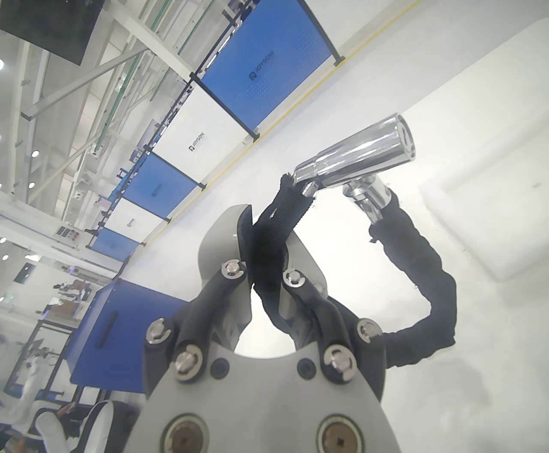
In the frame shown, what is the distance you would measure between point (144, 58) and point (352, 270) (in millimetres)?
5312

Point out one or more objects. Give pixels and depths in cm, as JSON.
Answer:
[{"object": "lock", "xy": [365, 160], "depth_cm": 7.8}]

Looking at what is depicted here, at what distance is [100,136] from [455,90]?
19.337ft

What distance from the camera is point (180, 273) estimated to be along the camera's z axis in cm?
274.7

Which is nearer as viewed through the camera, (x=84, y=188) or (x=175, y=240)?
(x=175, y=240)

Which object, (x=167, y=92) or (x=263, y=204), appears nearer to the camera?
(x=263, y=204)

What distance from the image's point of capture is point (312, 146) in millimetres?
1951

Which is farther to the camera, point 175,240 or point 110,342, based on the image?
point 175,240

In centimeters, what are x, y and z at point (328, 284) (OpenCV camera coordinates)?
(11.9, 11.1, 39.4)

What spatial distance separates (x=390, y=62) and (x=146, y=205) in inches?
181.03

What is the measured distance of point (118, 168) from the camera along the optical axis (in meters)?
4.66

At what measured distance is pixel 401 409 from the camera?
229 millimetres

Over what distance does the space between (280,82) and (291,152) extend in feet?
3.97

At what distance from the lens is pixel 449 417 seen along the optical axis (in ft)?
0.64

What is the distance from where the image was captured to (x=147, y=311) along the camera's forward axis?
928 millimetres

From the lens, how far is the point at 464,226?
247 mm

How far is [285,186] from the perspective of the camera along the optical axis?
103 mm

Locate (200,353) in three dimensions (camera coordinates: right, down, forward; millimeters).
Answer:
(-20, 39, 61)
